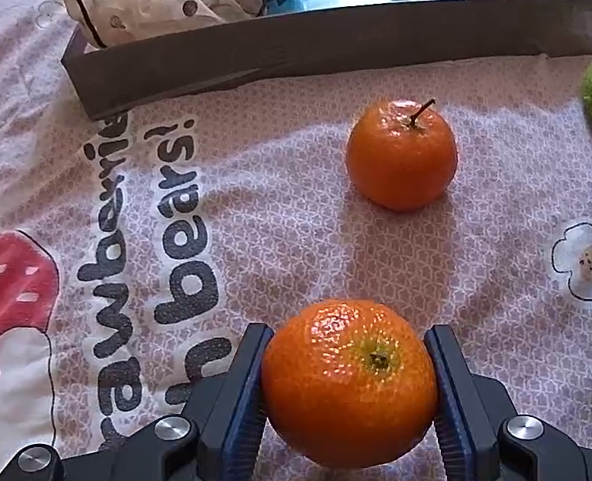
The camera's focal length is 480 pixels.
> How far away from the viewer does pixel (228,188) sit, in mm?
175
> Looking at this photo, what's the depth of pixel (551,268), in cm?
14.7
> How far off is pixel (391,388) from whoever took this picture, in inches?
3.6
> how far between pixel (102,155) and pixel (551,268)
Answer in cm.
18.9
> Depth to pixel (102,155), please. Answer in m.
0.200
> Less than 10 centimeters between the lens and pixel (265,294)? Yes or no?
no
